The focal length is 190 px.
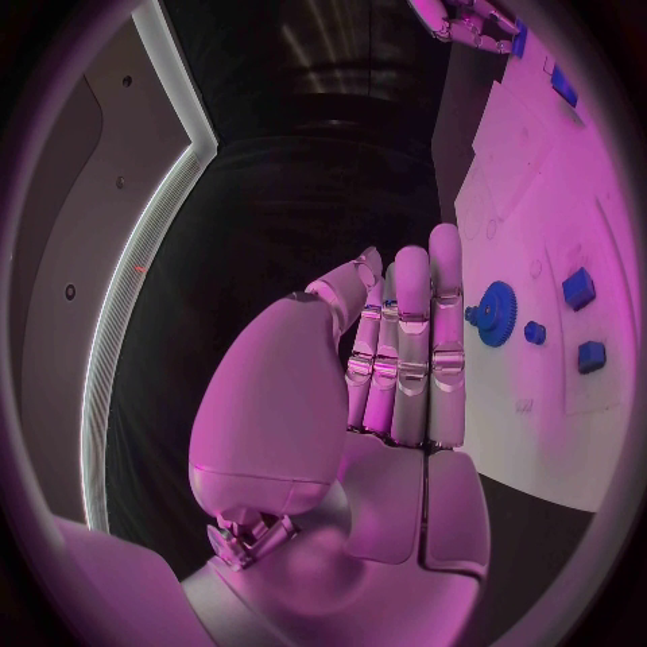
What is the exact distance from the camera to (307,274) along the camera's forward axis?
696 mm

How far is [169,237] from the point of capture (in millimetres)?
938

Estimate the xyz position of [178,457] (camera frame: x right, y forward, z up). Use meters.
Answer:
(-0.651, 0.573, -0.470)

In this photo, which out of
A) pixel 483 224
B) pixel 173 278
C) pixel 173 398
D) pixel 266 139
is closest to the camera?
pixel 483 224

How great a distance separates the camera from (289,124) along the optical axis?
99.2 centimetres

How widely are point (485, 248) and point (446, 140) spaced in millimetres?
315

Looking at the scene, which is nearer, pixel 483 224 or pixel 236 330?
pixel 483 224

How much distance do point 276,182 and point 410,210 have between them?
695mm

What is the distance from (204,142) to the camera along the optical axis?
41.09 inches

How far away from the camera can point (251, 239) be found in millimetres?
789

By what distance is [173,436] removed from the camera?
2.014 ft

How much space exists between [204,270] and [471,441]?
1.063 m

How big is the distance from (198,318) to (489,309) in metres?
0.953

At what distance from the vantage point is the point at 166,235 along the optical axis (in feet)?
3.126

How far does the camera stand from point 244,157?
1022mm

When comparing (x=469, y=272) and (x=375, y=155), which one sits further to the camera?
(x=375, y=155)

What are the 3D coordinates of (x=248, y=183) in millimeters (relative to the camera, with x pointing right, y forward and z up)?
(-458, 914, 665)
